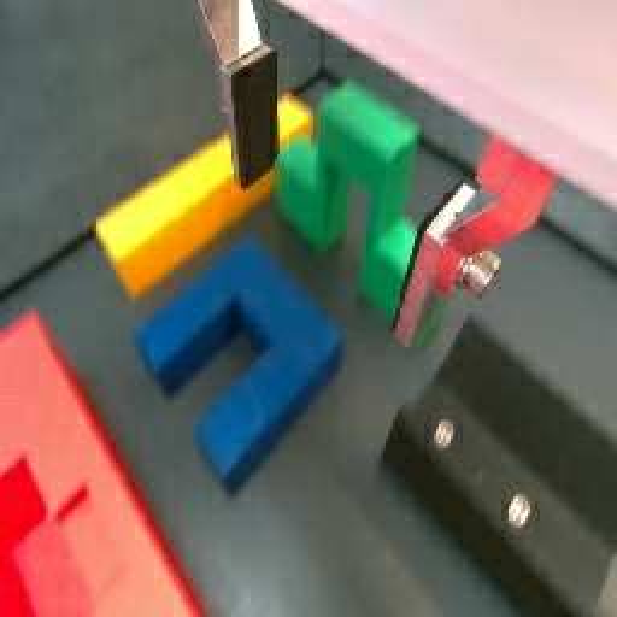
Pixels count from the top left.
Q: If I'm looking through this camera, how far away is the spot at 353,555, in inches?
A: 8.5
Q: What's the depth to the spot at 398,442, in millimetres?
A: 214
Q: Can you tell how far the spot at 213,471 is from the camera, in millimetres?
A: 237
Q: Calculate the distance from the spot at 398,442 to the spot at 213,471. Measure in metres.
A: 0.115
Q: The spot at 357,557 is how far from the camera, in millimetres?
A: 215
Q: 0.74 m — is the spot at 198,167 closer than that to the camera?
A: Yes
